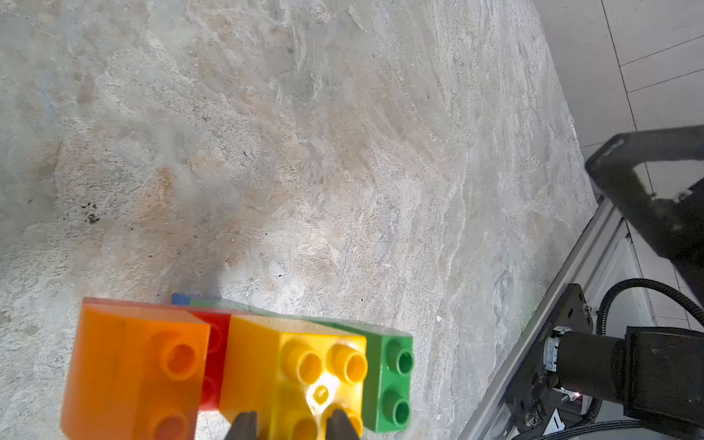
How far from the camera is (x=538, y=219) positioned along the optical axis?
493 millimetres

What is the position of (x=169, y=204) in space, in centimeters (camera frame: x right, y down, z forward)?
(-10.9, -0.9, 19.5)

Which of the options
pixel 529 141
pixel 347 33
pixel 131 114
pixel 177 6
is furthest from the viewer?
pixel 529 141

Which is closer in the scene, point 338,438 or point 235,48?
point 338,438

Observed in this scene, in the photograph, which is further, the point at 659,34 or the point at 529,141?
the point at 659,34

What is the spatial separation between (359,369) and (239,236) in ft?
0.480

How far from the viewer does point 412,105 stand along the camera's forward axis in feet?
1.145

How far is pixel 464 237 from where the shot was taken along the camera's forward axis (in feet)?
1.263

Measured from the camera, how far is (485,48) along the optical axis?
44.3cm

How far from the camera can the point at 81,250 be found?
16.4cm

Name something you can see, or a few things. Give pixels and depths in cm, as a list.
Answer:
- orange prong [134,377]: 7.7 cm
- yellow prong [293,373]: 8.8 cm

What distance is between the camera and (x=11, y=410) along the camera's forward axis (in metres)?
0.140

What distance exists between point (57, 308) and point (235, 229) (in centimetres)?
10.4

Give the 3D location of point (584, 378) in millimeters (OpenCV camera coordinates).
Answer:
(237, 155, 416)

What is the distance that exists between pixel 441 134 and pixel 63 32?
0.317 m

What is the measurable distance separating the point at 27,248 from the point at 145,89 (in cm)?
10.2

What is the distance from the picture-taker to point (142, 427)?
7.6cm

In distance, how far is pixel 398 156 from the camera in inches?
12.99
